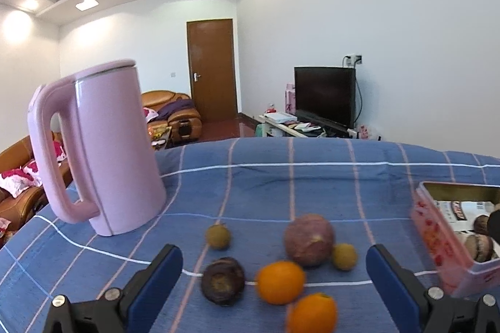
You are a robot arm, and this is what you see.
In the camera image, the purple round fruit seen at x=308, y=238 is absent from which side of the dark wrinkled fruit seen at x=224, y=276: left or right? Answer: left
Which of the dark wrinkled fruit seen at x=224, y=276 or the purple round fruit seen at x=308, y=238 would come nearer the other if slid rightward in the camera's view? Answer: the dark wrinkled fruit
